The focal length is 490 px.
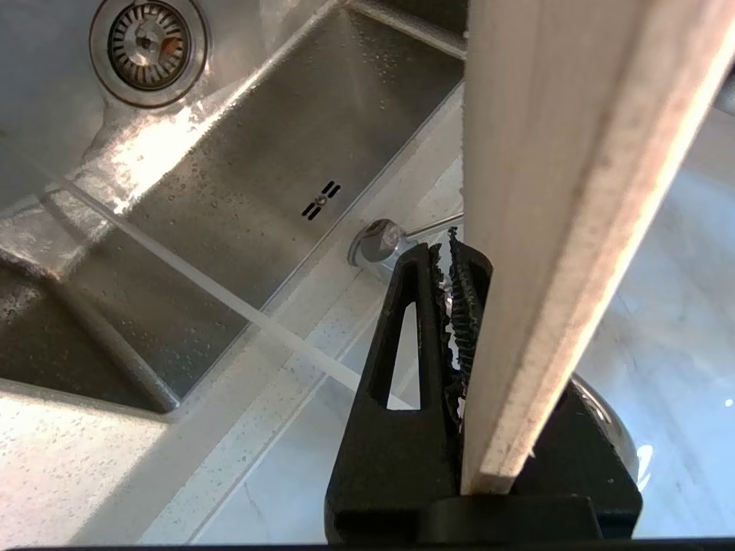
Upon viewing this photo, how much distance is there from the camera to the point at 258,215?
526 mm

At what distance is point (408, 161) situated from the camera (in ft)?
1.72

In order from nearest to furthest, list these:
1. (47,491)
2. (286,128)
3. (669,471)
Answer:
(47,491), (669,471), (286,128)

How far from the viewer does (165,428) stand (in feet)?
1.45

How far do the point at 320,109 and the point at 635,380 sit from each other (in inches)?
17.76

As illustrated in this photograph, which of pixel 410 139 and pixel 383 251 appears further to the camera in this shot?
pixel 410 139

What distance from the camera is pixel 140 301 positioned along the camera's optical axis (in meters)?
0.51

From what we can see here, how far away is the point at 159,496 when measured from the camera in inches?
19.47

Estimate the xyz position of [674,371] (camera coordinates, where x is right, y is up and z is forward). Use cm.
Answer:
(31.8, -10.0, 48.6)

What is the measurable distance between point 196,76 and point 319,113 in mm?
132

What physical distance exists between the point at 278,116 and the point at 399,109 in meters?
0.14

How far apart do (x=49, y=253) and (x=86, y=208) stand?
57 mm

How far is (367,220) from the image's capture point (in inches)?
20.49

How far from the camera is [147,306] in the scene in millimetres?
506

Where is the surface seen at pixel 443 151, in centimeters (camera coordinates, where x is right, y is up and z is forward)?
(8.9, 14.6, 57.4)

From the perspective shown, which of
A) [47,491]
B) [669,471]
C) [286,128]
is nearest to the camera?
[47,491]

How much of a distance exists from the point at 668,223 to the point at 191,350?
1.768 ft

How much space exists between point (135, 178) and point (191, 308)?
156 mm

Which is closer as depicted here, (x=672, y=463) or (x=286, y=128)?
(x=672, y=463)

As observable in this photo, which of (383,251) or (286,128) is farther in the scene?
(286,128)

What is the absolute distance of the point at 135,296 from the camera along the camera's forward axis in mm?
511

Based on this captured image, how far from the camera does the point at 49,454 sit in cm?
34.5

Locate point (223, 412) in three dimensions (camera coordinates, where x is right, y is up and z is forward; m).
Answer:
(-0.145, -0.138, 0.503)
